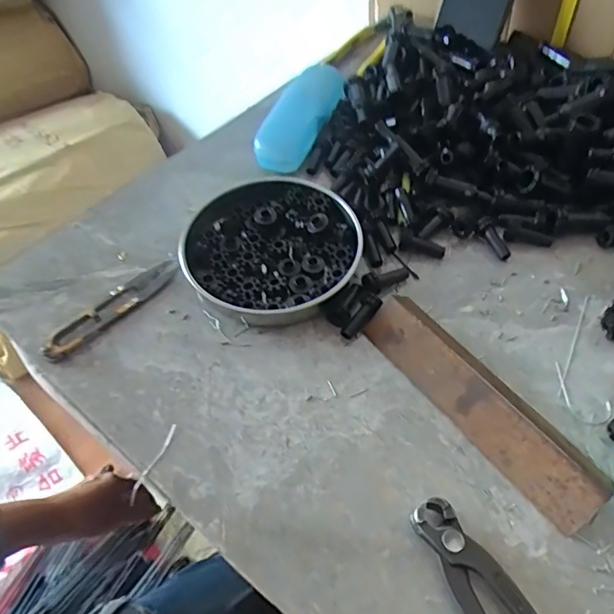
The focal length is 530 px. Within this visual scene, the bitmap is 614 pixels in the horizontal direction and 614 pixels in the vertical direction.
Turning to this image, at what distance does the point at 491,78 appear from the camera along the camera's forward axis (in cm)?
52.6

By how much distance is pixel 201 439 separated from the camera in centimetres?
35.4

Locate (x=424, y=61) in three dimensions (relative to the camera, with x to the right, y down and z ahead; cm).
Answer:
(12.9, -27.1, 58.3)

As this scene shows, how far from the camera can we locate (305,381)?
1.226ft

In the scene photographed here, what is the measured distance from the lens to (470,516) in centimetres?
32.1

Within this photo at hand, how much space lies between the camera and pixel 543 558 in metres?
0.306

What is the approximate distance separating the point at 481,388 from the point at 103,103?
138.7cm

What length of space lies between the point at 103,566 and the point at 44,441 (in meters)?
0.342

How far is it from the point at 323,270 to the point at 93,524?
1.172 feet

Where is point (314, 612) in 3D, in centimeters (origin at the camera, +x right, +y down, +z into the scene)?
(0.4, 16.8, 29.2)

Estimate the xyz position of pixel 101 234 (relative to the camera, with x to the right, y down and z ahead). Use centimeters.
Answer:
(-18.4, -6.5, 47.4)

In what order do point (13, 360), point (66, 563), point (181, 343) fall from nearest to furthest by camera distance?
1. point (181, 343)
2. point (66, 563)
3. point (13, 360)

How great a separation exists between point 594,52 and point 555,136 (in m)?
0.219

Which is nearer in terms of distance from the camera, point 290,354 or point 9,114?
point 290,354

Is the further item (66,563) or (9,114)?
(9,114)

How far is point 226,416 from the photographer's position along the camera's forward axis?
36.3 cm

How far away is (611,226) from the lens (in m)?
0.441

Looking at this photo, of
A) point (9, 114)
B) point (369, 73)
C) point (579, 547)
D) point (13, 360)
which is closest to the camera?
point (579, 547)

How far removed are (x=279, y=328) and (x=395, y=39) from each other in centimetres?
38.3

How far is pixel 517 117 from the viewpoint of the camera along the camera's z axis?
0.473 metres

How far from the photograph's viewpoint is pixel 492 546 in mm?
313

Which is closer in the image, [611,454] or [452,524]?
[452,524]

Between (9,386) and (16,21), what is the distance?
86.3cm
